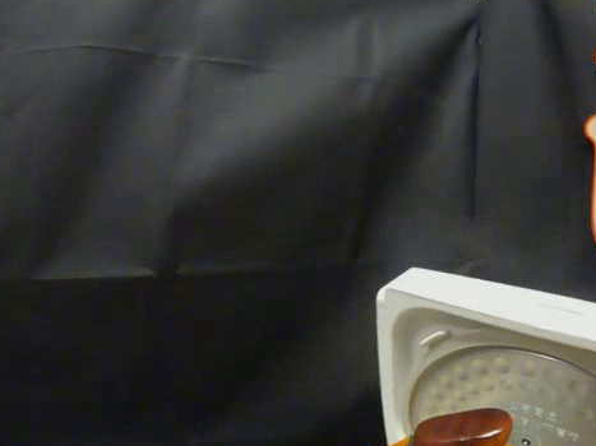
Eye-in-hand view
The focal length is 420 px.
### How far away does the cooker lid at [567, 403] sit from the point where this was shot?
0.150 metres

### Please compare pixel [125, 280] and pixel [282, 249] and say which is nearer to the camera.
Pixel [125, 280]

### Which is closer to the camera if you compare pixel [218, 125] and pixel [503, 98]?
Pixel [218, 125]

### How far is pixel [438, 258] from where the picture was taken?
0.794 metres

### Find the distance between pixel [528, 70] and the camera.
0.729 metres

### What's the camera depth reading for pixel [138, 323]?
0.591 metres

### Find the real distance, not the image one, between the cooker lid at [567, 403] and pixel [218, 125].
0.613 metres

